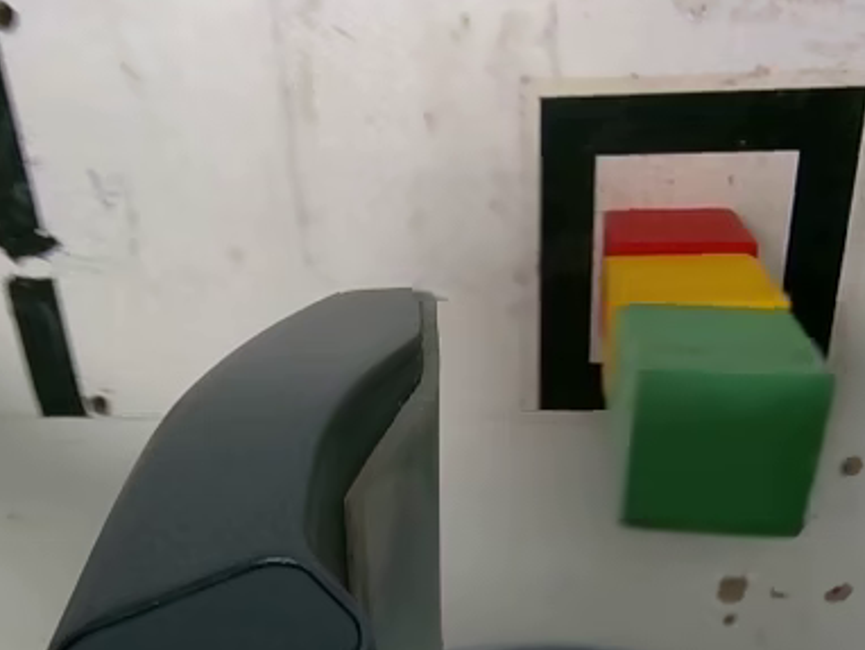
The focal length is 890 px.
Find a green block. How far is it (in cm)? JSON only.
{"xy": [721, 388], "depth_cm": 18.4}
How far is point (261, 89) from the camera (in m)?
0.279
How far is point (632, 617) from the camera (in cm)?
35.1
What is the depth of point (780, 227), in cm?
28.0
